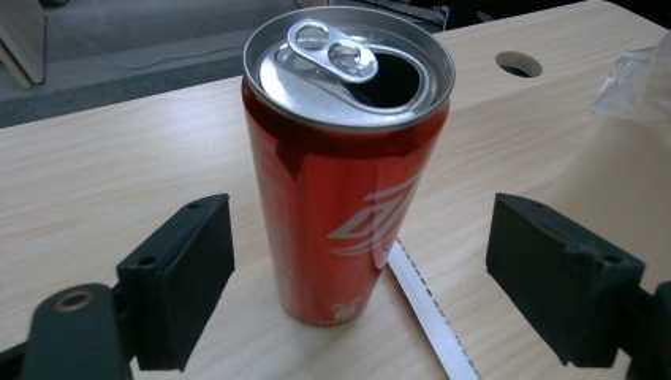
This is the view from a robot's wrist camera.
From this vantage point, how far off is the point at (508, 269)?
roughly 89 millimeters
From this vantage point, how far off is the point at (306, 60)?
roughly 92 millimeters
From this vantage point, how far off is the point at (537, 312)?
roughly 79 millimeters
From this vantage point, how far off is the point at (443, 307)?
roughly 200 millimeters
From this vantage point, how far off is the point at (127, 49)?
roughly 1419 millimeters
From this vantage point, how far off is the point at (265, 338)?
roughly 183 millimeters
